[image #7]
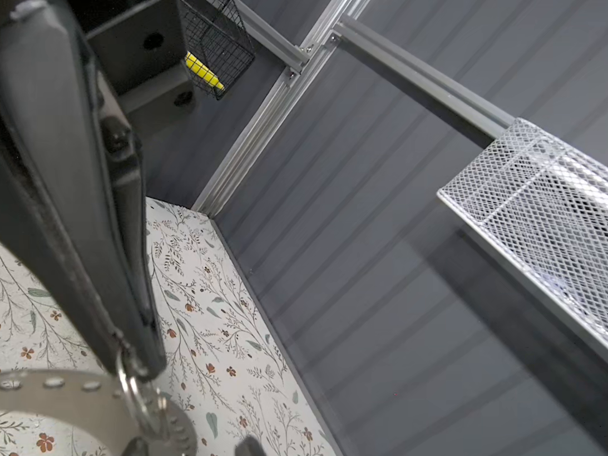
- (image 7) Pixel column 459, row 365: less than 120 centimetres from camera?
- yes
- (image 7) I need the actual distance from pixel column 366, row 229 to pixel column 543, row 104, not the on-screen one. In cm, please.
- 26.7 centimetres
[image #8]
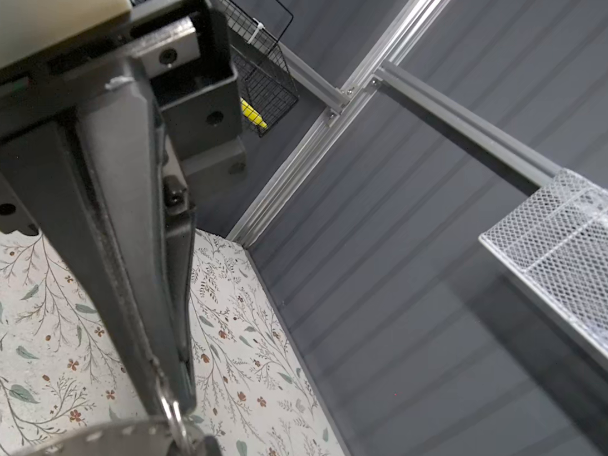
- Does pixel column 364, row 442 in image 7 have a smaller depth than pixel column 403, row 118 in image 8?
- yes
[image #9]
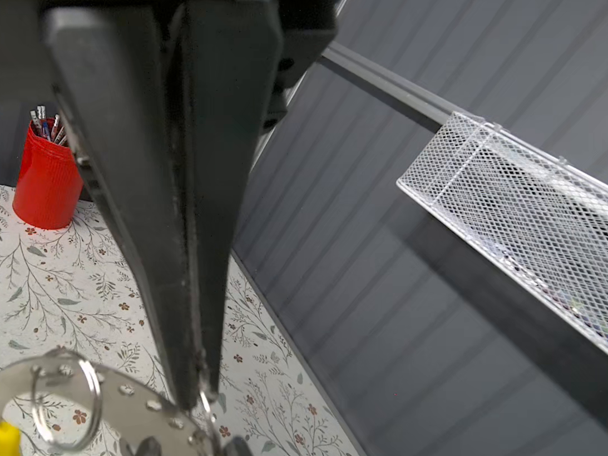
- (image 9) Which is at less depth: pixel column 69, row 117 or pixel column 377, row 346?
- pixel column 69, row 117
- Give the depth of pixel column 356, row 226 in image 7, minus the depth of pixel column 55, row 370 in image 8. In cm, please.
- 36.2 centimetres
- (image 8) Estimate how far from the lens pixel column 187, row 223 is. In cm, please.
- 13.3 centimetres
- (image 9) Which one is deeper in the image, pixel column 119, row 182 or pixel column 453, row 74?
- pixel column 453, row 74
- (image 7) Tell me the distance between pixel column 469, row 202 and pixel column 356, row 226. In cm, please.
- 23.2 centimetres
